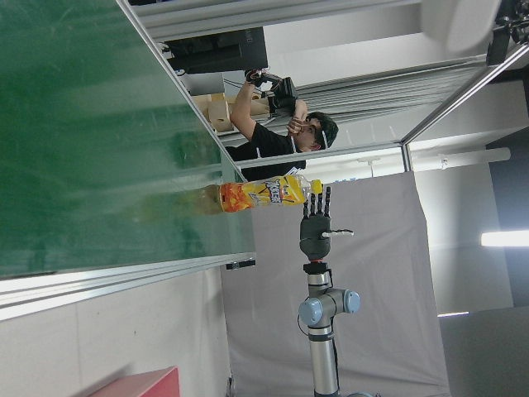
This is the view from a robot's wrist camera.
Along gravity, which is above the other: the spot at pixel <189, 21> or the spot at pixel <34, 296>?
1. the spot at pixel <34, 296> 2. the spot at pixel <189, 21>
2
